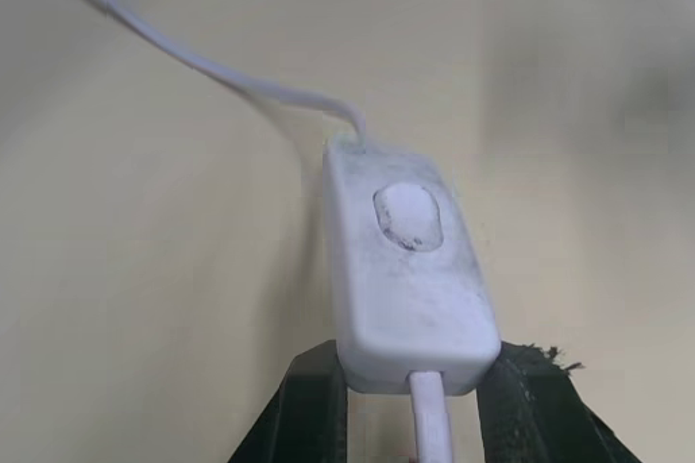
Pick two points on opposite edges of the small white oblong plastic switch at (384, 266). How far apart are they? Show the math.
True size ≈ 2.7 cm
Edge pixels: (331, 271), (475, 258)
Apparent size = √((475 − 331)² + (271 − 258)²) = 145 px
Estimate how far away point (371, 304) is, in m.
0.088
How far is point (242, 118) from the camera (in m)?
0.189
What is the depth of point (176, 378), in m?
0.124
